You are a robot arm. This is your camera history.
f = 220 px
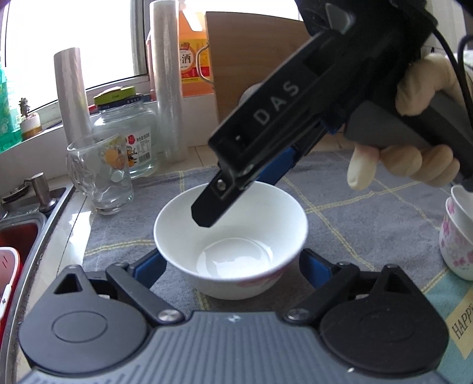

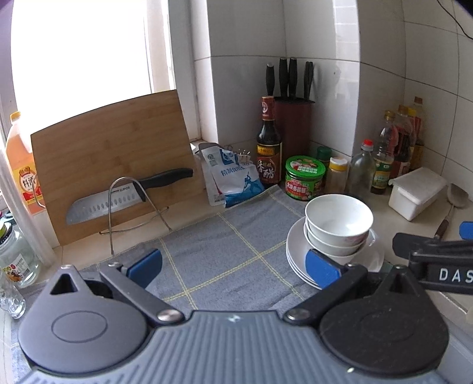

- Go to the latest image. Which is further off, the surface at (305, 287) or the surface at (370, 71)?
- Farther: the surface at (370, 71)
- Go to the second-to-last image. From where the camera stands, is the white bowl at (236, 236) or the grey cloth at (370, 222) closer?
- The white bowl sits closer.
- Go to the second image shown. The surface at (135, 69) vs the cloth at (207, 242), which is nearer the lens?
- The cloth at (207, 242) is nearer the lens.
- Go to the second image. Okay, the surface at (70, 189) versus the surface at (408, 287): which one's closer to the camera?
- Closer: the surface at (408, 287)
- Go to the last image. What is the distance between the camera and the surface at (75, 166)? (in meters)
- 0.363 metres or so.
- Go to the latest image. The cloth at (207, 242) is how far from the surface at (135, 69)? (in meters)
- Around 0.542 metres.
